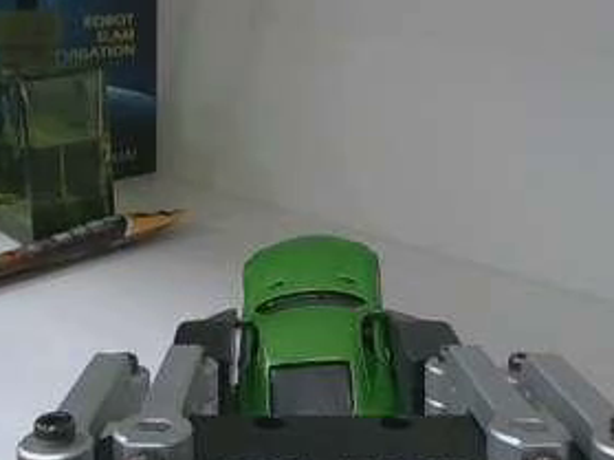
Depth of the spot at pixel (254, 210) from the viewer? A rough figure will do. ~48cm
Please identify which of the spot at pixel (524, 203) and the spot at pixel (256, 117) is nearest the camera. the spot at pixel (524, 203)
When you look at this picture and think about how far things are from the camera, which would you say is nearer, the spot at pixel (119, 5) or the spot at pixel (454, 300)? the spot at pixel (454, 300)
